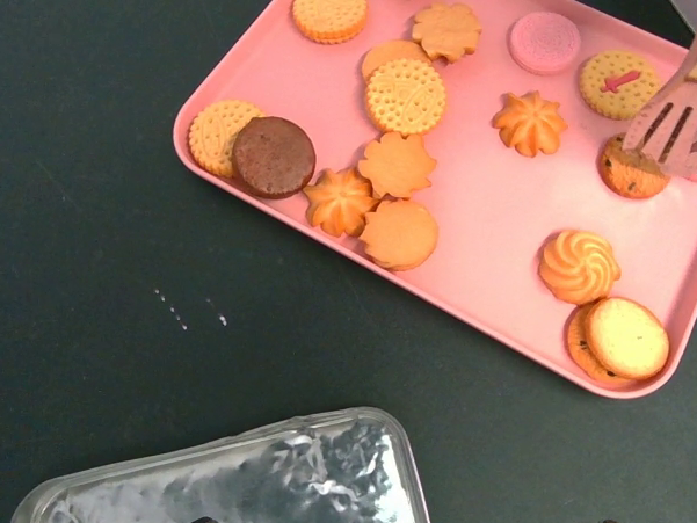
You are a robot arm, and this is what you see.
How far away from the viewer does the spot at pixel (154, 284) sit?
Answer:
11.4 inches
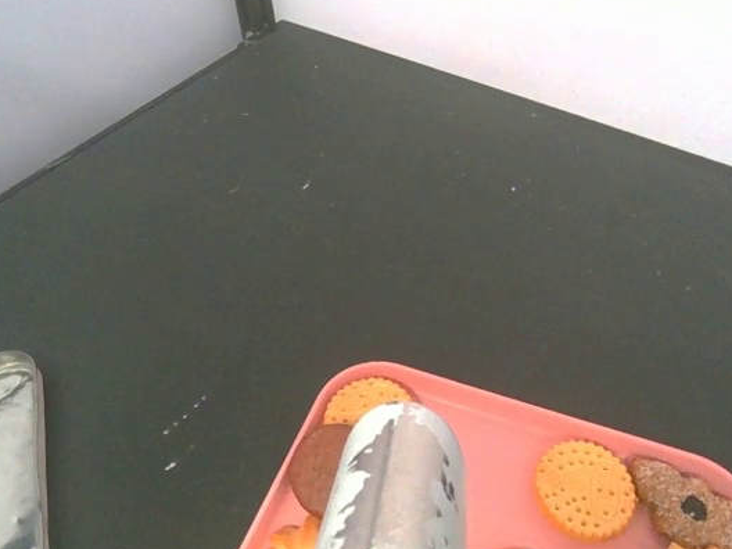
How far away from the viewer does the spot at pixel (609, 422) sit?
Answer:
12.3 inches
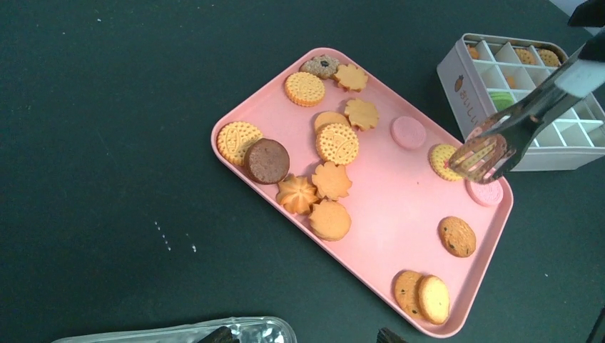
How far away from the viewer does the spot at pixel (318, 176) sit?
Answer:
12.2 inches
